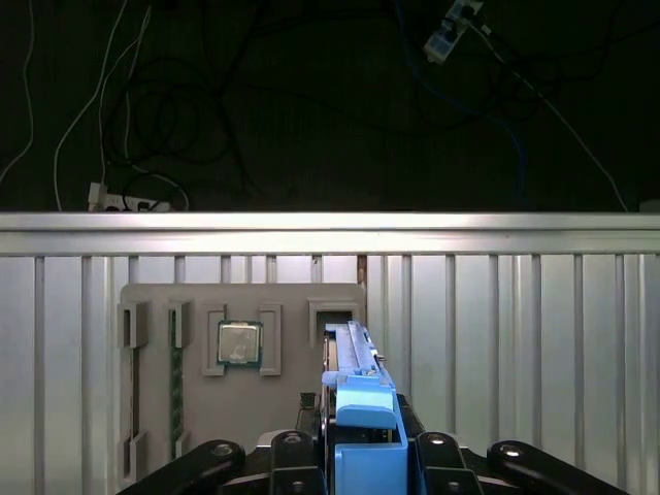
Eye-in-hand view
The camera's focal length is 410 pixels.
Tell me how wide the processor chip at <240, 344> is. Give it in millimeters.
35 millimeters

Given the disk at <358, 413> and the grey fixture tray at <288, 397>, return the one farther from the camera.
the grey fixture tray

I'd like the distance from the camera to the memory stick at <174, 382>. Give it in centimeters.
32.9 centimeters

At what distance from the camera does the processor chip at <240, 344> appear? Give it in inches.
13.2 inches

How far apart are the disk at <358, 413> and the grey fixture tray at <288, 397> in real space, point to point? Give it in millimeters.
244 millimeters

